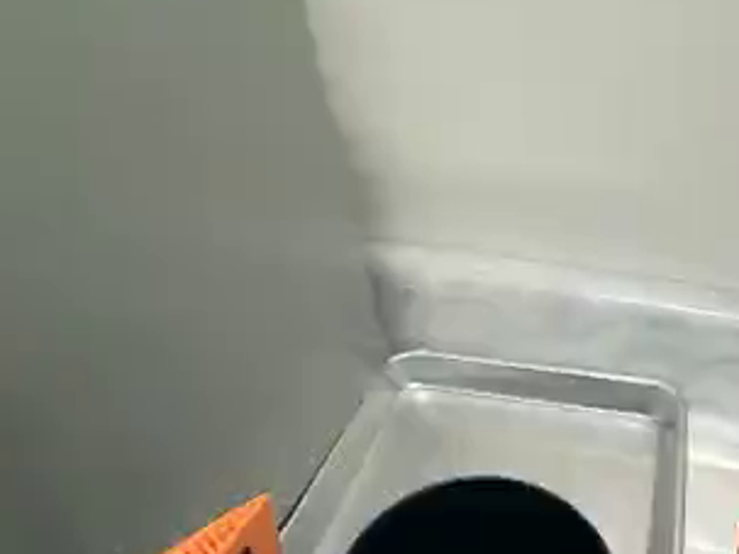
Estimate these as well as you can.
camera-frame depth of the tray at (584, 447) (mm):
388
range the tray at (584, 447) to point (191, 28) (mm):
330
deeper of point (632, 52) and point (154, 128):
point (632, 52)
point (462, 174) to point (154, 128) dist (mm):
217
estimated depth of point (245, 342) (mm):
317
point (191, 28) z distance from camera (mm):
270
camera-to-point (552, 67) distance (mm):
353
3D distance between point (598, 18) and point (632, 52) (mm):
26
